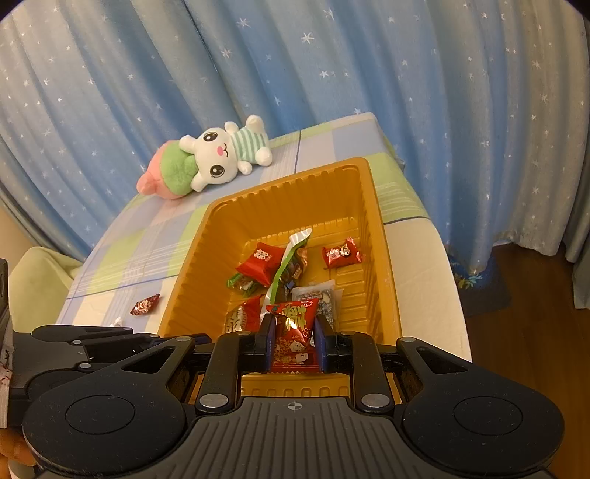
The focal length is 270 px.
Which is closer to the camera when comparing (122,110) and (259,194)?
(259,194)

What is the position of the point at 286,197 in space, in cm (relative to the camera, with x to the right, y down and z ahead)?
(-1.0, -7.0, 33.6)

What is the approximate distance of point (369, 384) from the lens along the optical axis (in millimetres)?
64

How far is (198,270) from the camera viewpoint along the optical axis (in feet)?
0.98

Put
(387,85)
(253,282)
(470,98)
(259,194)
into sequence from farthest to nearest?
(387,85) > (470,98) > (259,194) > (253,282)

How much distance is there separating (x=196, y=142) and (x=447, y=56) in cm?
65.1

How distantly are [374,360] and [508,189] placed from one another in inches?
42.84

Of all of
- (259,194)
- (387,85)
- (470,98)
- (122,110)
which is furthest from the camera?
(122,110)

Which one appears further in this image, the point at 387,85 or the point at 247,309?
the point at 387,85

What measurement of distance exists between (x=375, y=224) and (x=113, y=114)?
2.908 ft

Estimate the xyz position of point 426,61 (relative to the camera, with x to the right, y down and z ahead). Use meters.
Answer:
(0.346, -0.505, 0.527)

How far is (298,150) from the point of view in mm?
542

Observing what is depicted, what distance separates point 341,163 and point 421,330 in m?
0.20

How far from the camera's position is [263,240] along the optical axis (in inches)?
14.59

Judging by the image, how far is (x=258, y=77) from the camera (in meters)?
0.62

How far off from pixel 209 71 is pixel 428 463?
764mm

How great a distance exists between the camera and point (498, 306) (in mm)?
840

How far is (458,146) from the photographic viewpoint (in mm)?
671

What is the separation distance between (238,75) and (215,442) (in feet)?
2.43

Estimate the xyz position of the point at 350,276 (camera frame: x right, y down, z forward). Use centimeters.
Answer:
(5.7, 2.2, 27.8)

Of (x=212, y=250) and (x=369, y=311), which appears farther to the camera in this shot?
(x=212, y=250)

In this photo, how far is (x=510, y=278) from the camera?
0.88 meters

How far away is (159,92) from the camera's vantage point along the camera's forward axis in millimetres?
659
